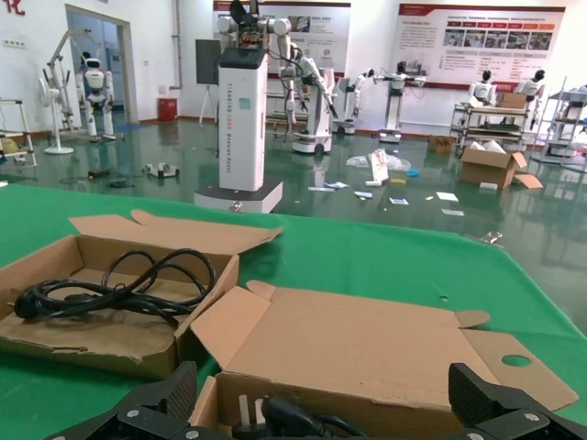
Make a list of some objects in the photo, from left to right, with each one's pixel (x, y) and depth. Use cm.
black power cable: [34, 302]; 40.4 cm
white standing fan: [48, 96]; 484.8 cm
white humanoid robot: [102, 95]; 545.7 cm
open brown cardboard box: [127, 343]; 38.7 cm
red box: [167, 107]; 682.4 cm
white humanoid robot: [243, 63]; 234.0 cm
white humanoid robot: [315, 137]; 523.2 cm
wall poster: [321, 29]; 627.6 cm
white humanoid robot: [346, 125]; 658.1 cm
open brown cardboard box: [381, 367]; 33.0 cm
white humanoid robot: [391, 133]; 652.6 cm
clear plastic bag: [393, 162]; 500.5 cm
wall poster: [451, 46]; 606.9 cm
open brown cardboard box: [479, 167]; 438.9 cm
white humanoid robot: [482, 93]; 611.6 cm
white humanoid robot: [534, 88]; 581.2 cm

